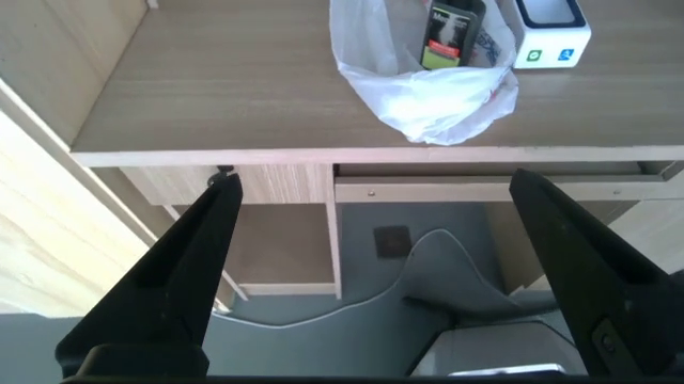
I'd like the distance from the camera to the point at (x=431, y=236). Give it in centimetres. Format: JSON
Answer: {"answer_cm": 111.7}
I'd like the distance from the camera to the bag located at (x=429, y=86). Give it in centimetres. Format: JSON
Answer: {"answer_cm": 36.3}
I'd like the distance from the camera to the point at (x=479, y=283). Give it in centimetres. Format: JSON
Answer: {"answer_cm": 103.4}
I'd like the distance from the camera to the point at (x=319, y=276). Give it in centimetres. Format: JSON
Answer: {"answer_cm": 95.8}
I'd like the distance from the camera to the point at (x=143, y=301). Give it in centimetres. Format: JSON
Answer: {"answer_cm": 7.8}
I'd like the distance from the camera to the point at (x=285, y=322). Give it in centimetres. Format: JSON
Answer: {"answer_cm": 99.8}
